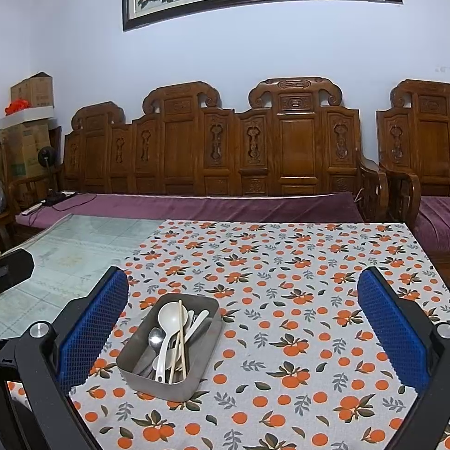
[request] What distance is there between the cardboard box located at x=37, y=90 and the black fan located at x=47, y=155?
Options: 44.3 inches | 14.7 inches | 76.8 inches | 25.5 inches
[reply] 25.5 inches
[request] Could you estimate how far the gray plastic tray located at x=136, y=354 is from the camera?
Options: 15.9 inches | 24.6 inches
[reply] 15.9 inches
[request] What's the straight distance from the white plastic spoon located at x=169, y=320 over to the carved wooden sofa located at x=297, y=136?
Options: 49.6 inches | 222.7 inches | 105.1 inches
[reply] 49.6 inches
